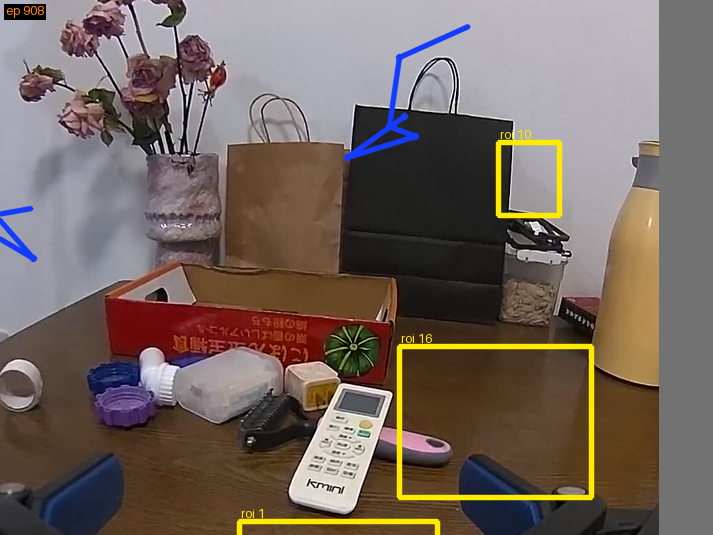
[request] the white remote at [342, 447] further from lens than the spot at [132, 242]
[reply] No.
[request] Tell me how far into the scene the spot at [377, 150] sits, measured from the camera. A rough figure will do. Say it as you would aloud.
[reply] Thirty-one inches.
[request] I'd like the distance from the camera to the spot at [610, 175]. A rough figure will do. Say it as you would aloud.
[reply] Thirty-three inches.
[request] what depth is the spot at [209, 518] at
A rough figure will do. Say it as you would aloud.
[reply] Twelve inches.
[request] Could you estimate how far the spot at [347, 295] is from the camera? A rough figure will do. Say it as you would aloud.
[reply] Thirty inches.
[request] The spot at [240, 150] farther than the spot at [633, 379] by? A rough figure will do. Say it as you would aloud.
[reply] Twelve inches.
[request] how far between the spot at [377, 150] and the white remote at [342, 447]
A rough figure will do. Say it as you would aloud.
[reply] Twenty-one inches.
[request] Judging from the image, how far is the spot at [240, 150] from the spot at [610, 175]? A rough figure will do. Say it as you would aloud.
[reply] Twenty-seven inches.
